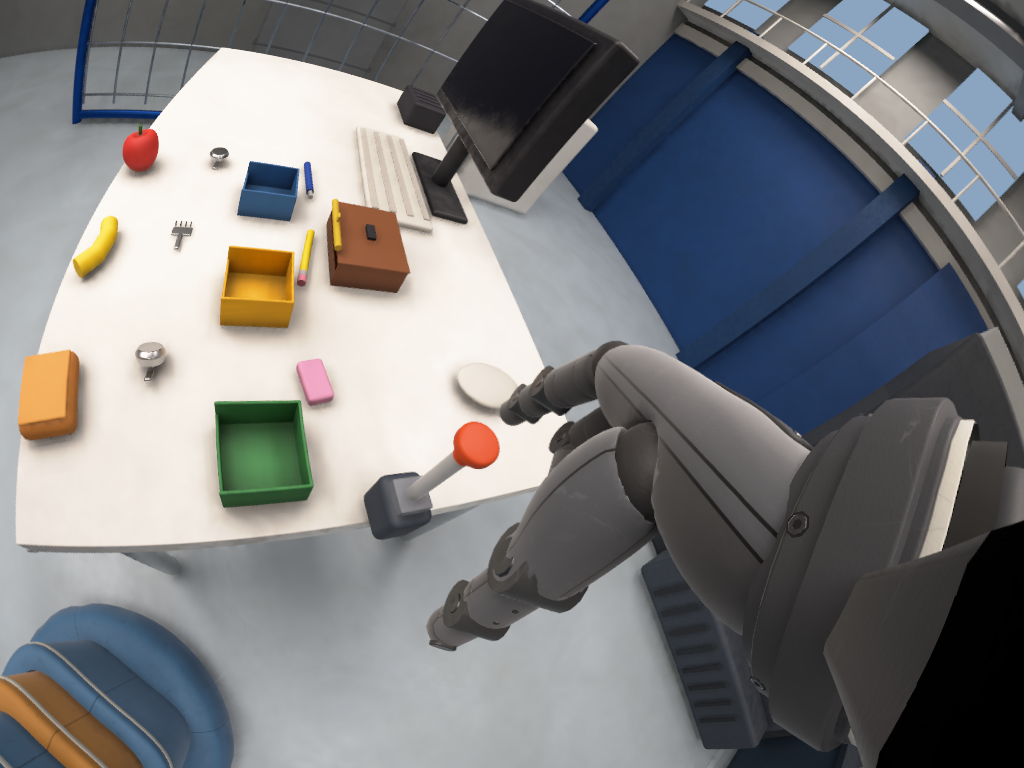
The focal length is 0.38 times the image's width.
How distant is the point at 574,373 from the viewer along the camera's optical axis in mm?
149

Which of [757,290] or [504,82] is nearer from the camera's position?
[504,82]

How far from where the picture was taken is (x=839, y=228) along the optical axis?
2.106 meters

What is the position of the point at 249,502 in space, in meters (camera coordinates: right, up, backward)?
(-0.272, -0.123, -0.326)

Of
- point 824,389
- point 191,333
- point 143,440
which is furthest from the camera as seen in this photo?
point 824,389

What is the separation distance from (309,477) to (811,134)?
414.7cm

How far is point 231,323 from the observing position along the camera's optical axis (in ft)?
1.358

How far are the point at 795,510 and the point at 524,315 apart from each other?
7.144 ft

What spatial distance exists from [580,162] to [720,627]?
16.006 ft

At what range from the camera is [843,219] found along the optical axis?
216.5 centimetres

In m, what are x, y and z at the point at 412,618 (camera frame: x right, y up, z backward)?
(-0.302, -0.713, -1.007)

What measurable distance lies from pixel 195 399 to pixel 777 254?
3703 millimetres

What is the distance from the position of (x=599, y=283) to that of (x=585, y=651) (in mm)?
2673

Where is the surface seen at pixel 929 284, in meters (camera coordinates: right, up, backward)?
(3.089, 0.736, -1.599)

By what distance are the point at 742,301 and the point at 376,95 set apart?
3167 millimetres

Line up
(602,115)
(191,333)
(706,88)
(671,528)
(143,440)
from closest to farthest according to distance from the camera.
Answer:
(671,528) → (143,440) → (191,333) → (706,88) → (602,115)

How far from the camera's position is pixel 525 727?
958 mm

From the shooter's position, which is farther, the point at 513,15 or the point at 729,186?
the point at 729,186

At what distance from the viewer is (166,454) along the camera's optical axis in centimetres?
29.9

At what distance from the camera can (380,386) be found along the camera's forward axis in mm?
521

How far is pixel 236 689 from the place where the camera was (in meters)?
0.595

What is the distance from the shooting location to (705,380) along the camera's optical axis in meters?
0.091

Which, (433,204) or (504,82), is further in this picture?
(433,204)
